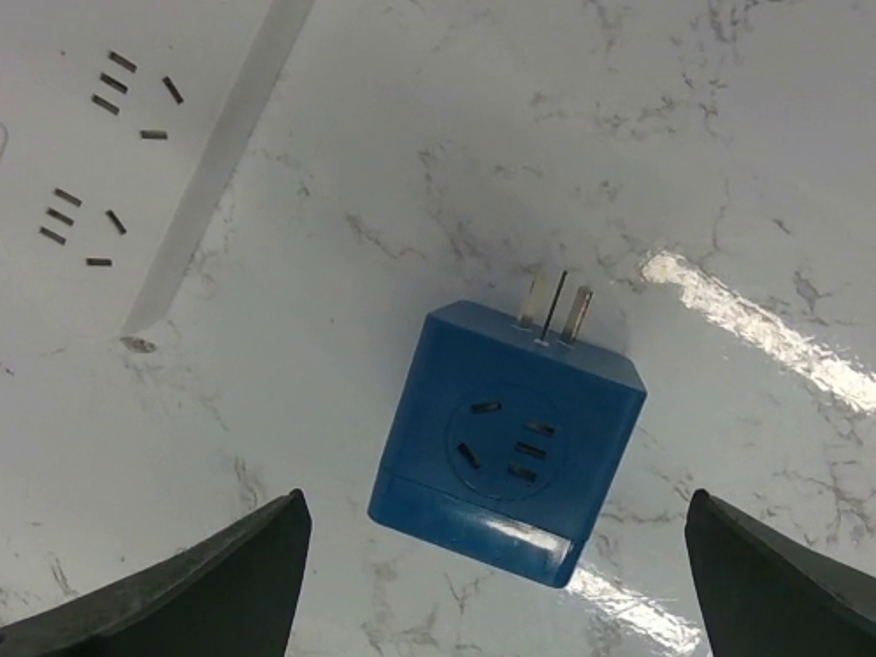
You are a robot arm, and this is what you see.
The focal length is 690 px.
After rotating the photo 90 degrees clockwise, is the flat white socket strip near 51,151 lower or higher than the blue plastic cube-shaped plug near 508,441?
higher
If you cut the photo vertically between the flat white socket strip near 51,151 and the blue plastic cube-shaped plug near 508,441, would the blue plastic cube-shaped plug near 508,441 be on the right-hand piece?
yes
